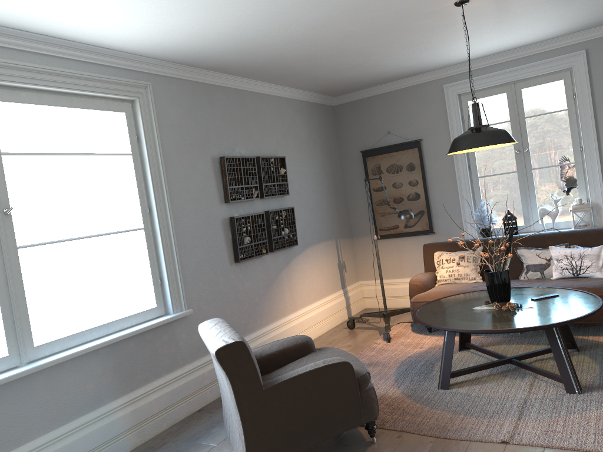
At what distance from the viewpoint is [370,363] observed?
4.42m

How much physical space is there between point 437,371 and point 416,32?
2.77 metres

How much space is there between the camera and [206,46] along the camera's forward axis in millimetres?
3929

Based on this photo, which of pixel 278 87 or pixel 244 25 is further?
pixel 278 87

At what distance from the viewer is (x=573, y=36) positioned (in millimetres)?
5233

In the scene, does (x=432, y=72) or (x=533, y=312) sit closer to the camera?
(x=533, y=312)

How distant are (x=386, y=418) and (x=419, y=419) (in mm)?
216

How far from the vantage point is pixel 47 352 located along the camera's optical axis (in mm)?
3164

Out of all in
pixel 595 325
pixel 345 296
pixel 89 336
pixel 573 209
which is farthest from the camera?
pixel 345 296

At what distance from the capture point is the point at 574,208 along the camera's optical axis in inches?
208

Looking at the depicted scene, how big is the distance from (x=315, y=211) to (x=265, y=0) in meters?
3.10

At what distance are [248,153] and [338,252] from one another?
1.97m

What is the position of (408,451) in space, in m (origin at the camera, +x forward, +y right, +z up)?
(2.92, 0.60, -1.28)

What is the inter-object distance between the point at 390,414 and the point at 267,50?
292cm

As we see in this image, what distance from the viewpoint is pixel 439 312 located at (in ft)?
13.0

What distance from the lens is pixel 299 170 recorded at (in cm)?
584

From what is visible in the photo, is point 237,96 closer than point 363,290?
Yes

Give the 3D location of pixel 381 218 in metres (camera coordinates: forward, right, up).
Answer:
(6.52, 1.00, 0.06)

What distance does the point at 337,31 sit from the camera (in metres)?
4.03

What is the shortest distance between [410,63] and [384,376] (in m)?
3.21

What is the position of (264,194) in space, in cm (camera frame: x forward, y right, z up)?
(511, -36, 28)

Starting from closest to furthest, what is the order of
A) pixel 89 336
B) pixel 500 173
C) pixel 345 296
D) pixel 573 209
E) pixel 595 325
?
pixel 89 336 → pixel 595 325 → pixel 573 209 → pixel 500 173 → pixel 345 296

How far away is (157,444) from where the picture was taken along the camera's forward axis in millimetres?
3528
